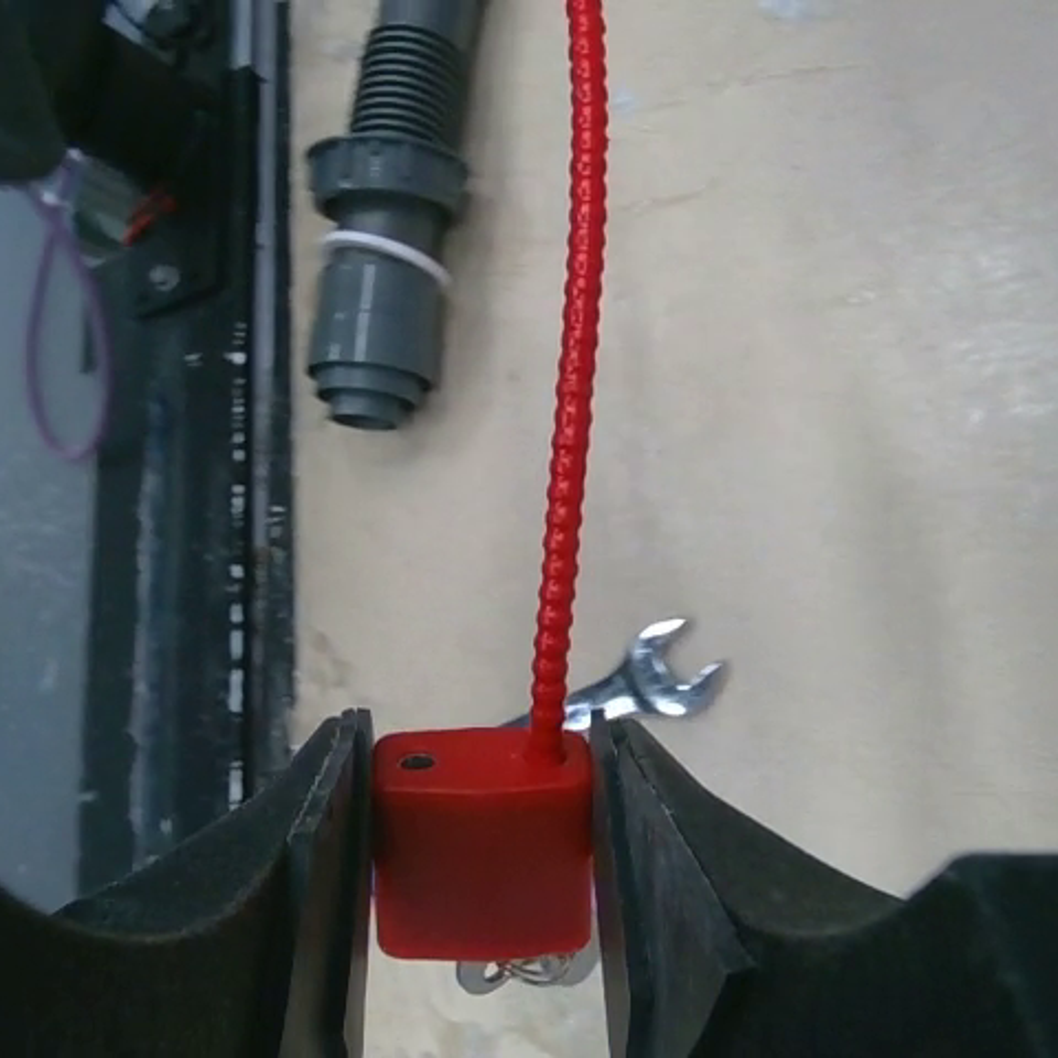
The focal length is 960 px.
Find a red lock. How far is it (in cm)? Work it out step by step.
Pixel: (481, 805)
Edge pixels: (483, 730), (483, 959)
Span in the image = 959 − 730 = 229 px
Real span ≈ 3.2 cm
Distance from the camera = focal length × real span / span in the image = 960 × 3.2 / 229 = 13.4 cm
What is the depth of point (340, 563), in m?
0.430
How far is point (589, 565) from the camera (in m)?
0.360
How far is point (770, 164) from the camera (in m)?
0.346
